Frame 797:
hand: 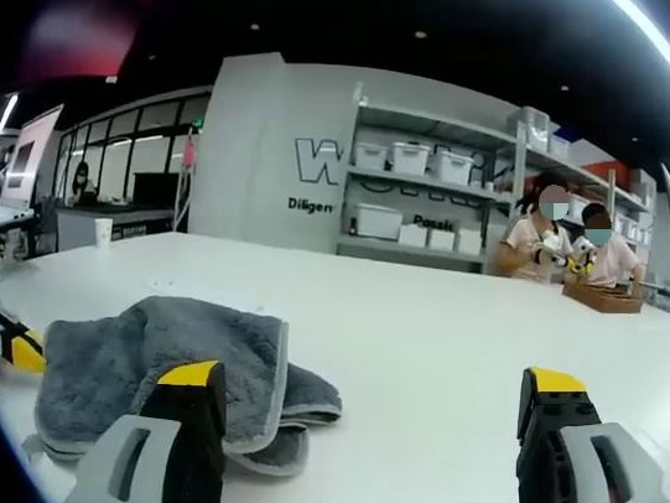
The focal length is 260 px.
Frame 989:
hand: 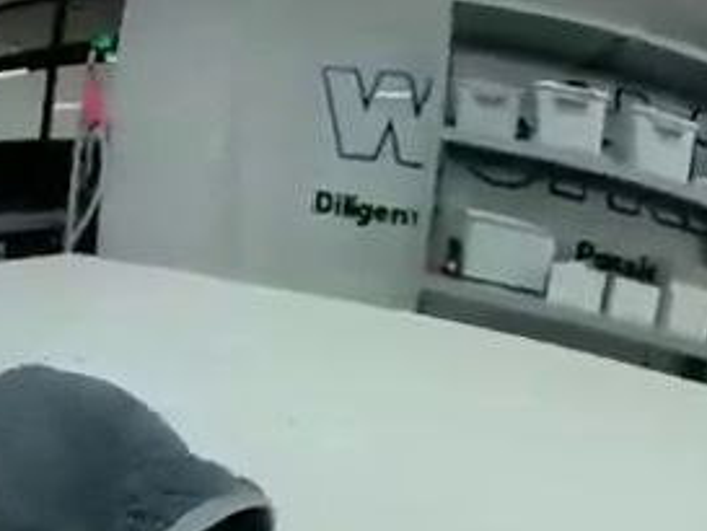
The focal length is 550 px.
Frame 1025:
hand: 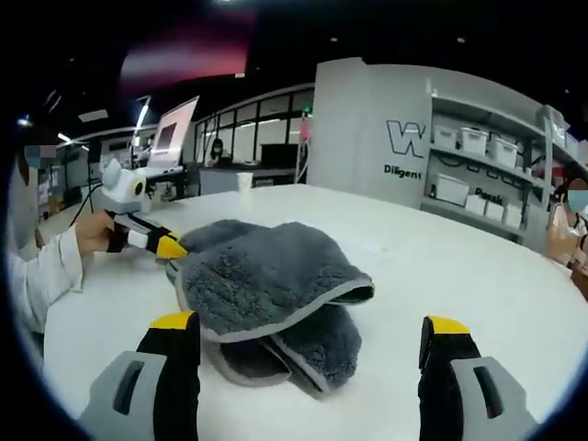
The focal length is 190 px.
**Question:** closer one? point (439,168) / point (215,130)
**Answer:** point (439,168)

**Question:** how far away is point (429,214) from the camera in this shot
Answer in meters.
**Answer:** 0.80m

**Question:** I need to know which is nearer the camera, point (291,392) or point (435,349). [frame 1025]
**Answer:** point (435,349)

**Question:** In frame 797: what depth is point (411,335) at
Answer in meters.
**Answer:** 0.39m

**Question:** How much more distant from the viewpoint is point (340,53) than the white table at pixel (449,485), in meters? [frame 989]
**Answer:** 2.28m

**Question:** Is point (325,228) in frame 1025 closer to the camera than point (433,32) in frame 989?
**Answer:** yes

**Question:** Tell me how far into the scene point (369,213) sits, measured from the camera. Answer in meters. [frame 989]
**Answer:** 2.68m

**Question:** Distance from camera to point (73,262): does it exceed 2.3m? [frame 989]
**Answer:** no

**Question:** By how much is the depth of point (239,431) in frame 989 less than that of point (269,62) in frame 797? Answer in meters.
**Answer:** 1.97m

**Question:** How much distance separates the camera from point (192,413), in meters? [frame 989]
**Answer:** 0.39m

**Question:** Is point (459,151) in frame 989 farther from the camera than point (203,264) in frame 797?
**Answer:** yes

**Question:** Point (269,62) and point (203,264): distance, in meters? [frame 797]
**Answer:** 2.79m

